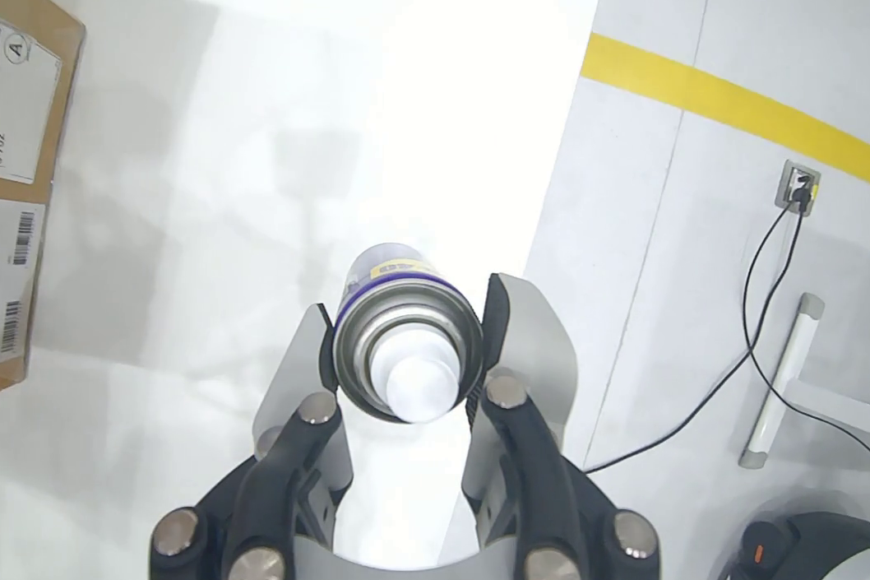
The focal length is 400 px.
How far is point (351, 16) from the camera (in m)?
0.24
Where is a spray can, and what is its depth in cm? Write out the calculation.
Position in the image: (407, 339)
Edges: (346, 394), (452, 284)
Span in the image = √((452 - 346)² + (394 - 284)²) = 153 px
Real span ≈ 4.3 cm
Depth = focal length · real span / span in the image = 400 · 4.3 / 153 = 11.2 cm
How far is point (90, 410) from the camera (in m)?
0.27
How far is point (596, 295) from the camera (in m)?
0.91
